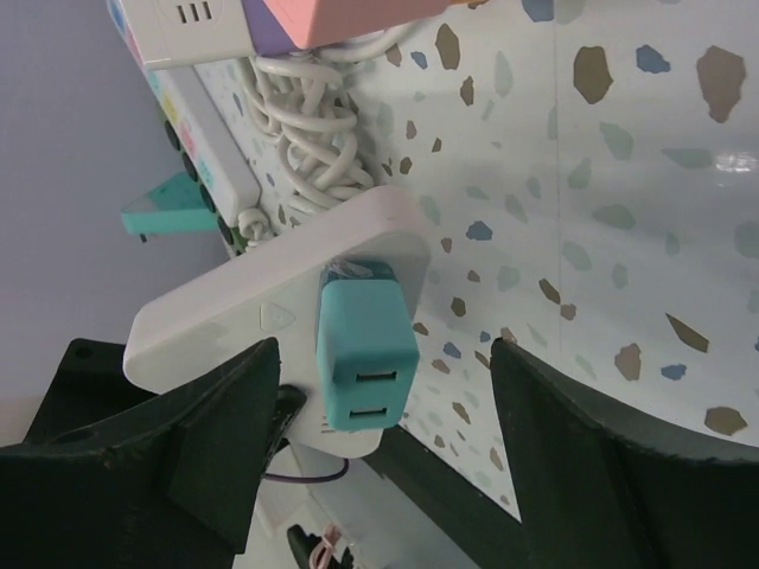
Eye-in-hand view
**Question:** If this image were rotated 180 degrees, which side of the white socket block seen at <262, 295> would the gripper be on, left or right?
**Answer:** left

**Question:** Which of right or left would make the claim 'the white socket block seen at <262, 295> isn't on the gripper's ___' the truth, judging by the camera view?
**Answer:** right

